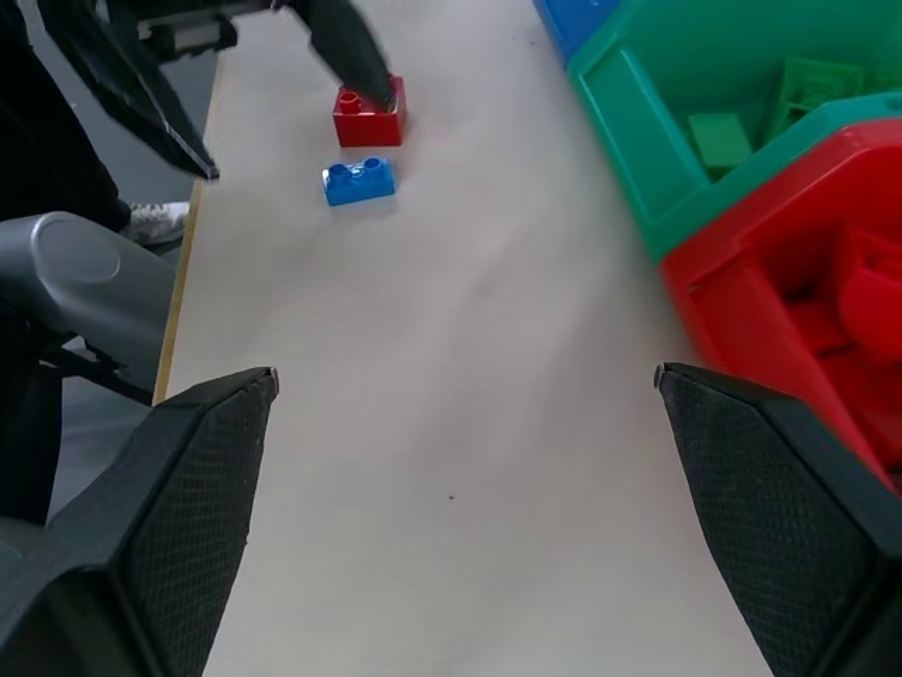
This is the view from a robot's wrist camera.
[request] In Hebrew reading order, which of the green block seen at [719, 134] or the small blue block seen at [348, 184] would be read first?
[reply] the green block
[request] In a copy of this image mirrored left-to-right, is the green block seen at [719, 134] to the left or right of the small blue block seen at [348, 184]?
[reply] left
